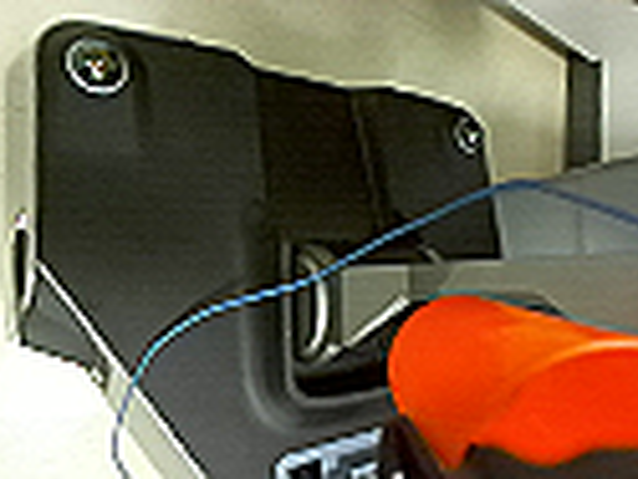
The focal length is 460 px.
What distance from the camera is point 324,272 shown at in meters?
0.434

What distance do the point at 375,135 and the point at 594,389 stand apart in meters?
0.529

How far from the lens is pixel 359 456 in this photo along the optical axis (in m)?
0.516

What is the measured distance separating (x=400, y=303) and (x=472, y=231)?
0.373 m

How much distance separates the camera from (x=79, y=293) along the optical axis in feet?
1.371

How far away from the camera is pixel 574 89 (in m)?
1.396

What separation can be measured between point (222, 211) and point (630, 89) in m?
1.302

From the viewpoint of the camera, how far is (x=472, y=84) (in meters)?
1.188

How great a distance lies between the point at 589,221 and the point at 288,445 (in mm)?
651

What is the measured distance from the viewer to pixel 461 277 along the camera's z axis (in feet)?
1.104

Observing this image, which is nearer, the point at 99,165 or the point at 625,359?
the point at 625,359

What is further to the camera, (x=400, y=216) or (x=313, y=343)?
(x=400, y=216)

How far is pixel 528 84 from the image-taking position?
4.337ft

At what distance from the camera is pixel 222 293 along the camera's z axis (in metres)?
0.477

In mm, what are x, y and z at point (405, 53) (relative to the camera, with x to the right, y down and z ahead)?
(202, -434, 1070)

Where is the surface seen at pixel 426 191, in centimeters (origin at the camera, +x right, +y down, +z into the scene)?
(15.7, -7.1, 67.2)
